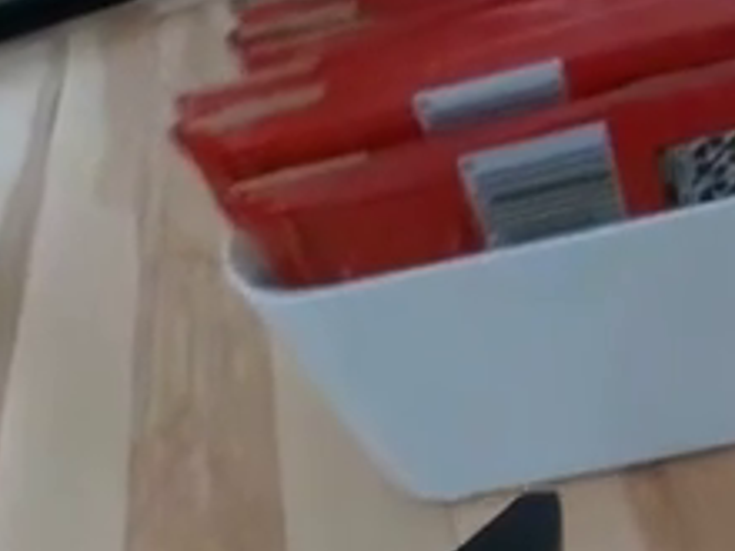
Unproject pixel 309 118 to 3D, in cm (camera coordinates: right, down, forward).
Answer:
(-1.0, -3.0, 21.7)

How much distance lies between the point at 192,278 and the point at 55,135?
0.153 metres

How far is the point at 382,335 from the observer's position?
237 mm

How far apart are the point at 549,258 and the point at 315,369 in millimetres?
59

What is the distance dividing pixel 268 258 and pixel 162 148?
25.5 cm

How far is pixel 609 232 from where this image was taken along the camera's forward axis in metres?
0.216

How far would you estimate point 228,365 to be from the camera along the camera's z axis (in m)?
0.351

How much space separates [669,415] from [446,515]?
0.063 metres

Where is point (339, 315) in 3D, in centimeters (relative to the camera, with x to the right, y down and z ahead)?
(-0.5, 0.9, 23.3)

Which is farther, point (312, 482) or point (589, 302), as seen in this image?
point (312, 482)

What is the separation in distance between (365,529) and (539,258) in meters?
0.098

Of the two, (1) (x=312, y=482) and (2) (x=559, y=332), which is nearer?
(2) (x=559, y=332)

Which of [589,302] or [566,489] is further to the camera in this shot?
[566,489]

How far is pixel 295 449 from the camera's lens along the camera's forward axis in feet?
1.027

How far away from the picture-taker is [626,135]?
0.205m

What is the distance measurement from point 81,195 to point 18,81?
0.440 ft

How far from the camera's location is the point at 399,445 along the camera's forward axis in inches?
10.38

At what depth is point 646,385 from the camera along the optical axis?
248 mm

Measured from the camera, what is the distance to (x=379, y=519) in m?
0.283

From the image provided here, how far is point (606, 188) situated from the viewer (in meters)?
0.212

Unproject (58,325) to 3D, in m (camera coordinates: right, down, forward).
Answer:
(-0.103, 0.018, 0.400)
